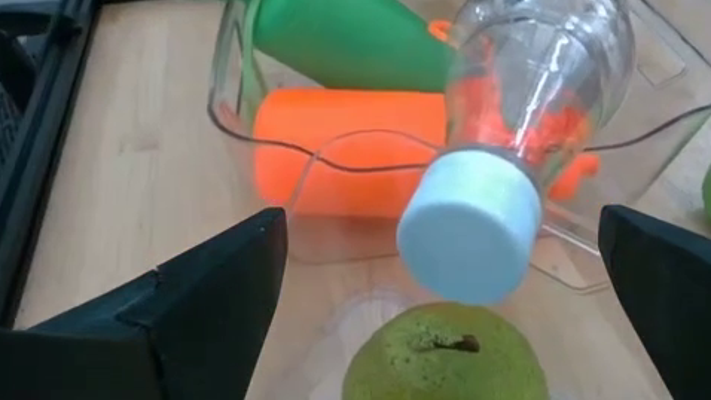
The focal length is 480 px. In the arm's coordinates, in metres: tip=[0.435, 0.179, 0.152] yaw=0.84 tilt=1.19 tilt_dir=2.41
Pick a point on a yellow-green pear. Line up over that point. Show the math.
Yellow-green pear: at (439, 354)
Where the gripper would land: (444, 223)
Offset right in the image ≈ 0.001 m
Offset up in the image ≈ -0.001 m
Image right, in the arm's axes = (cos(yaw), sin(yaw)) = (cos(0.84), sin(0.84)) = (0.667, 0.745)
Image up, in the arm's axes = (-sin(yaw), cos(yaw)) = (-0.745, 0.667)
Move = offset right * image right + offset up * image up = 0.001 * (0.667, 0.745) + (-0.001) * (-0.745, 0.667) = (0.001, 0.000) m
New position = tip + move = (0.435, 0.179) + (0.001, 0.000) = (0.436, 0.179) m
Distance to move = sqrt(0.001^2 + 0.000^2) = 0.001 m
Lined up before moving (within 0.02 m)? 0.001 < 0.02, so yes
